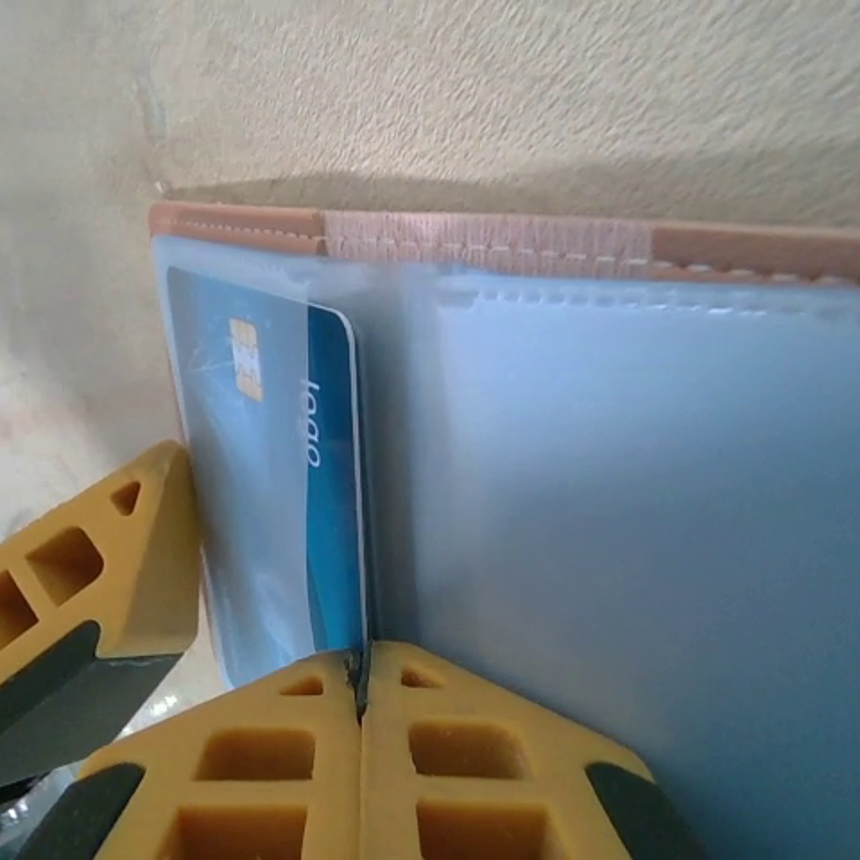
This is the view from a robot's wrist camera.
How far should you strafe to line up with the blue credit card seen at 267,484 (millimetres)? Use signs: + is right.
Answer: -15
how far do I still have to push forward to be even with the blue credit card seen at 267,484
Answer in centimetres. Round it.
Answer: 2
